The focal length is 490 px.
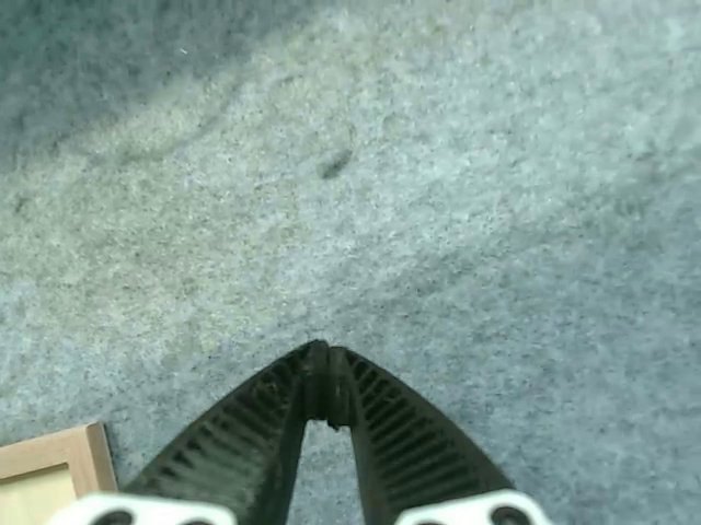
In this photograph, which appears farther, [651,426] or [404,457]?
[651,426]

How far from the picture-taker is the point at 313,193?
172 mm

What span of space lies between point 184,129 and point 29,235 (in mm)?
72

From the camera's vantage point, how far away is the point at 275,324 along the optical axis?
0.171 m

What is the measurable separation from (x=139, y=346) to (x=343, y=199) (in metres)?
0.090

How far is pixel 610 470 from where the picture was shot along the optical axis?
6.01 inches

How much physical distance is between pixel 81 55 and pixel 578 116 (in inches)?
7.22

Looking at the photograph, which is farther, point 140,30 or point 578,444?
point 140,30

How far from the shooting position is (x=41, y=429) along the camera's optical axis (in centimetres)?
18.1

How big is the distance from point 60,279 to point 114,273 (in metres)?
0.022

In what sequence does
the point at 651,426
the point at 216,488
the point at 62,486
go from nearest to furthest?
the point at 216,488
the point at 651,426
the point at 62,486

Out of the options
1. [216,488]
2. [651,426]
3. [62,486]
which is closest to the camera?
[216,488]

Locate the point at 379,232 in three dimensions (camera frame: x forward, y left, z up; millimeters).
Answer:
(168, -5, 10)

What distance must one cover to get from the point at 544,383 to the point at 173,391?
0.413 ft

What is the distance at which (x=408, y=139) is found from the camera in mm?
169

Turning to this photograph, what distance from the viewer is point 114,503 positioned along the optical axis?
0.072 metres

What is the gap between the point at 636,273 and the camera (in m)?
0.156

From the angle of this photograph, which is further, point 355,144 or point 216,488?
point 355,144

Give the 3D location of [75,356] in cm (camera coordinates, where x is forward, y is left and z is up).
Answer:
(18.1, 10.5, -3.4)

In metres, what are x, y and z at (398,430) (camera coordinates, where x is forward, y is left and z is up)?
(0.097, -0.007, -0.033)

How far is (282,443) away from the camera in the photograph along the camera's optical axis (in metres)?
0.092

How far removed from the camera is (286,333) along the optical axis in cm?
17.0

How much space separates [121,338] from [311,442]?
78 mm
